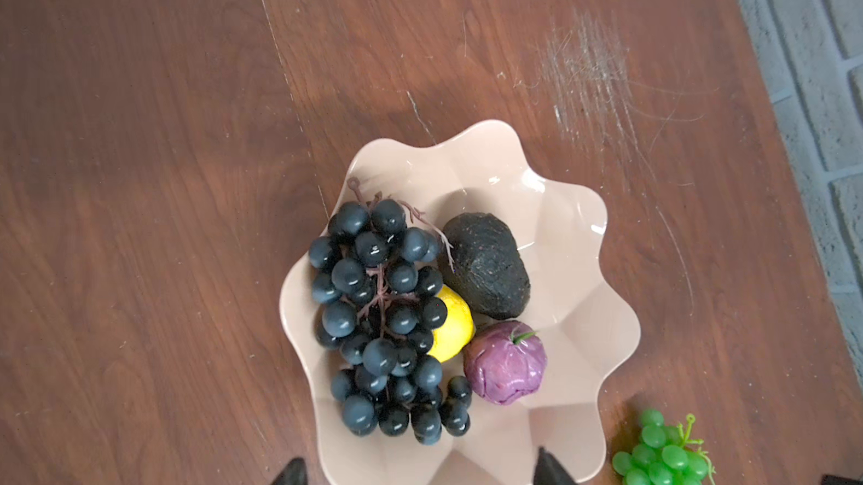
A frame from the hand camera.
Query: Picture-wise, is the fruit bowl at (463, 477) up or down from the lemon?
Result: down
Query: Measured from the camera's view, what's the offset of the avocado at (488, 279) from the fruit bowl at (463, 477) in left/right, up/down and forward/back? (in metres)
Result: right 0.019 m / up 0.124 m / forward 0.009 m
Query: As pictured, are the gripper fingers to the right or the left of the lemon?
Result: left
